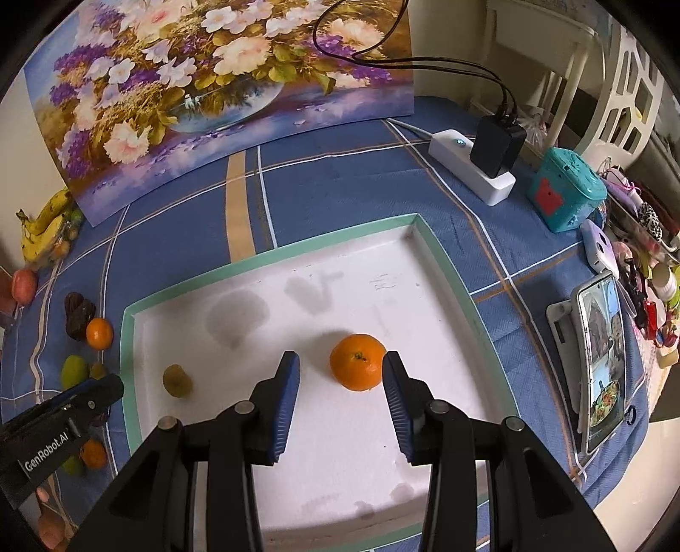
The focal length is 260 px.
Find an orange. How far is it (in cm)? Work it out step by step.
Position in the image: (357, 367)
Edge pixels: (351, 391), (361, 334)
Apparent size = √((361 − 351)² + (391 − 334)²) = 58 px
Actual size ≈ 3.8 cm
Depth = focal length × actual size ÷ apparent size = 260 × 3.8 ÷ 58 = 17.0 cm
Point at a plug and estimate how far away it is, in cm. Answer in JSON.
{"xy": [498, 146], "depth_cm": 19.8}
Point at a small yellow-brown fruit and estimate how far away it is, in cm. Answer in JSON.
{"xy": [178, 380], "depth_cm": 16.8}
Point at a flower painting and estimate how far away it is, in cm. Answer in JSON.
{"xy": [220, 85], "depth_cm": 23.4}
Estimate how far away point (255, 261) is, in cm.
20.4
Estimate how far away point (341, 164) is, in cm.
28.5
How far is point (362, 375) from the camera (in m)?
0.155
